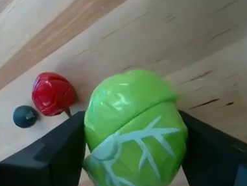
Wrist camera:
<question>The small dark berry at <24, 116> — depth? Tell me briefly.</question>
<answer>The distance from the camera to the small dark berry at <24, 116> is 13.8 centimeters.</answer>
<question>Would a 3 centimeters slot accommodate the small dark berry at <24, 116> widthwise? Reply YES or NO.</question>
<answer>YES.</answer>
